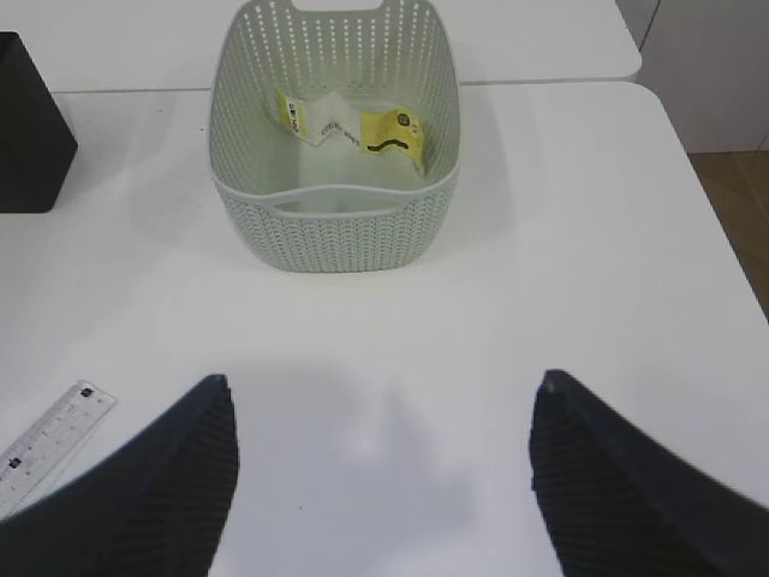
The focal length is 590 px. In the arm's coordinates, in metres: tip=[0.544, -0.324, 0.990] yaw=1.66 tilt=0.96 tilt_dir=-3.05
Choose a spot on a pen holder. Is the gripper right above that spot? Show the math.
Pen holder: at (30, 134)
Where the gripper would land: (381, 527)
Error right in the image ~ -0.237 m
Error up in the image ~ 0.252 m
Image right, in the arm's axes = (cos(yaw), sin(yaw)) = (cos(1.66), sin(1.66)) = (-0.089, 0.996)
Image up, in the arm's axes = (-sin(yaw), cos(yaw)) = (-0.996, -0.089)
Move = error right * image right + error up * image up = -0.237 * (-0.089, 0.996) + 0.252 * (-0.996, -0.089) = (-0.230, -0.258) m
New position = tip + move = (0.544, -0.324) + (-0.230, -0.258) = (0.314, -0.582) m
Distance to move = sqrt((-0.230)**2 + (-0.258)**2) = 0.346 m
Lined up (within 0.02 m)? 0.346 >= 0.02, so no
